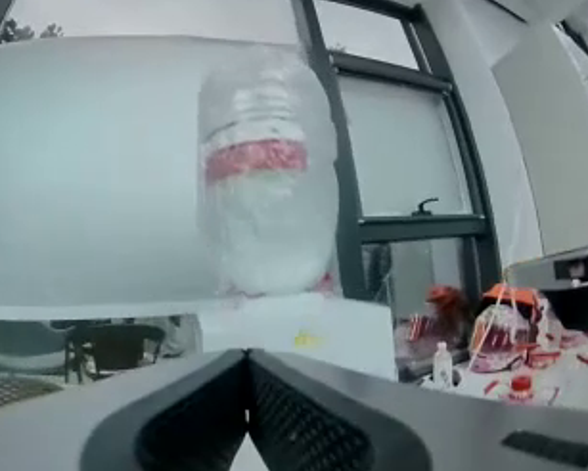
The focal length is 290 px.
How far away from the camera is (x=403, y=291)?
1.41 meters

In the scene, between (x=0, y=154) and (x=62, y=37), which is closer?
(x=0, y=154)

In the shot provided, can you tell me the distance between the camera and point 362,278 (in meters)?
1.15

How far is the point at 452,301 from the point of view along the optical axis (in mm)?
1519

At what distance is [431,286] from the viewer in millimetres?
1482

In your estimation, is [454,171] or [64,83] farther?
[454,171]

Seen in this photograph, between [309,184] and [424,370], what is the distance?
1.17 m

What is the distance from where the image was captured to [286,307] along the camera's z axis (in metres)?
0.41

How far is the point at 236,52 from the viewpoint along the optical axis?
117.4 cm

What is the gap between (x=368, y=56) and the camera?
1.51 metres

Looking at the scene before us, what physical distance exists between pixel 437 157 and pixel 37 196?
1.89 metres

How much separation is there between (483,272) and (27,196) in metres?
2.17

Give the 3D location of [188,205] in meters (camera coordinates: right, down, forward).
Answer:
(-0.389, -0.109, 1.018)

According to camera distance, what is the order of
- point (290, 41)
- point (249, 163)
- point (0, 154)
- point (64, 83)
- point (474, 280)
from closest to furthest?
point (249, 163) < point (0, 154) < point (64, 83) < point (290, 41) < point (474, 280)

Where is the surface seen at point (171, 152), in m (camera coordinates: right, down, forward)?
(-0.468, -0.323, 1.016)

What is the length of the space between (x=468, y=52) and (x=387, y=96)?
0.62 metres

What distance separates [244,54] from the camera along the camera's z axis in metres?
0.48

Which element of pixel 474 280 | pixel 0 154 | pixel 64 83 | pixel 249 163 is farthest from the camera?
pixel 474 280

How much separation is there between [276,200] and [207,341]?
23.8 centimetres

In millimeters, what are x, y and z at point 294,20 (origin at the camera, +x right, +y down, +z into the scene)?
(40, -1186, 1365)

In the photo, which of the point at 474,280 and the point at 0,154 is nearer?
the point at 0,154

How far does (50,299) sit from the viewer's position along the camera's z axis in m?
0.80

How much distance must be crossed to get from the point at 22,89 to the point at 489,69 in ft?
7.61
